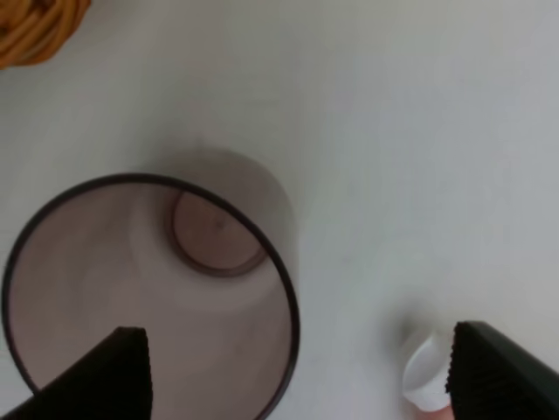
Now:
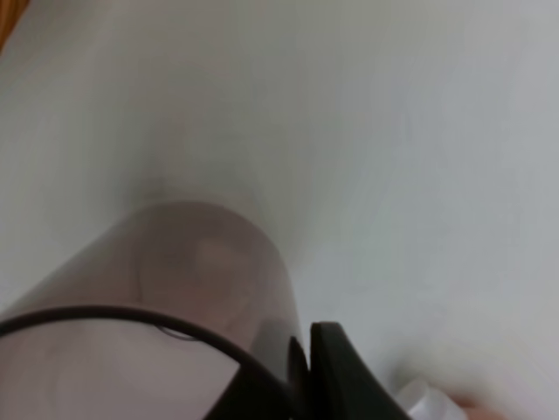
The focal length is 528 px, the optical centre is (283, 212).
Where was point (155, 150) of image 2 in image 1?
[204, 112]
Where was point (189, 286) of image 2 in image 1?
[228, 233]
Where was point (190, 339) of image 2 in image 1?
[226, 282]
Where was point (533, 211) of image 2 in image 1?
[527, 170]
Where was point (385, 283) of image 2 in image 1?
[400, 233]
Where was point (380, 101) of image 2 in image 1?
[399, 72]
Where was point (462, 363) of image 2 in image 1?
[466, 309]
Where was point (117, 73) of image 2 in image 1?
[176, 44]
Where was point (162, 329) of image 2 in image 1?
[201, 273]
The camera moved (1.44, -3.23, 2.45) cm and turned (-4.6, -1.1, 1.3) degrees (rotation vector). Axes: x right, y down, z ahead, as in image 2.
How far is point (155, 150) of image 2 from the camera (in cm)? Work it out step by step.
In image 1: (204, 112)
Lens distortion: small
With the camera's turn undone = (204, 112) rotated by (4.6, 1.1, -1.3) degrees = (210, 69)
Parallax in y = 69 − 150 = -81 px
Pixels from centre = 69 − 212 = -143 px
Depth = (focal length × move down − pixels from centre × move ahead) ÷ parallax = (528 × (-3.23) − (-143) × 2.45) ÷ (-81) = (-1705.44 − (-350.35)) ÷ (-81) = -1355.09 ÷ (-81) = 16.7 cm
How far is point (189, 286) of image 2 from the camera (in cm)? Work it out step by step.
In image 1: (228, 233)
Lens distortion: small
With the camera's turn undone = (228, 233) rotated by (4.6, 1.1, -1.3) degrees = (238, 192)
Parallax in y = 192 − 286 = -94 px
Pixels from centre = 192 − 212 = -20 px
Depth = (focal length × move down − pixels from centre × move ahead) ÷ parallax = (528 × (-3.23) − (-20) × 2.45) ÷ (-94) = (-1705.44 − (-49)) ÷ (-94) = -1656.44 ÷ (-94) = 17.6 cm
